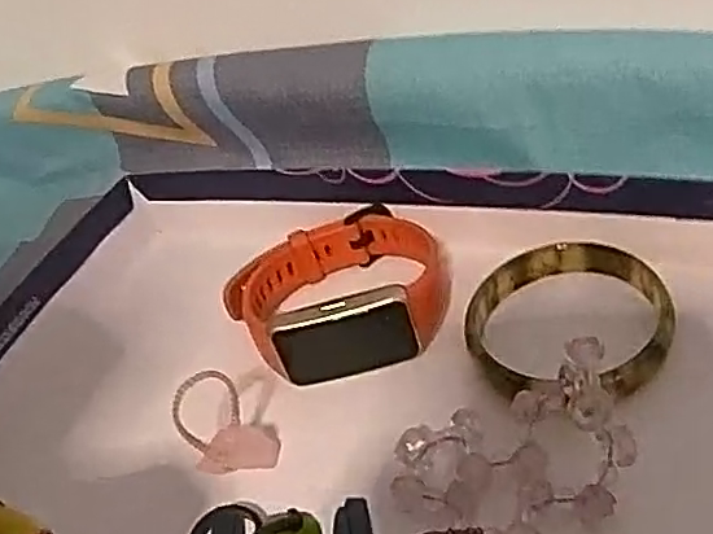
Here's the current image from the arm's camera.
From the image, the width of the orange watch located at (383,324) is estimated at 6 centimeters.
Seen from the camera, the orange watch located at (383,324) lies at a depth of 23 centimeters.
